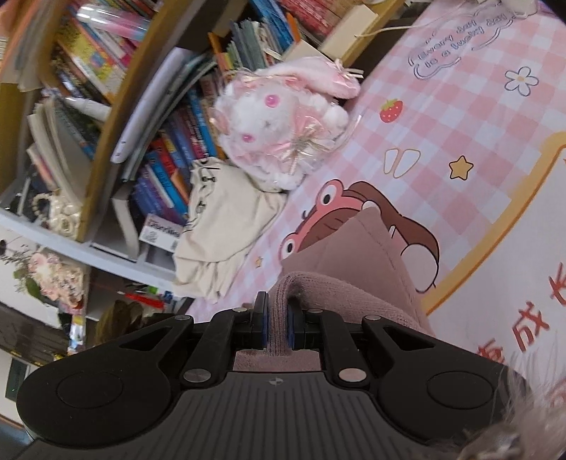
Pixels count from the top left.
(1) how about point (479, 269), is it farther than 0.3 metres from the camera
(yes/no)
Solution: No
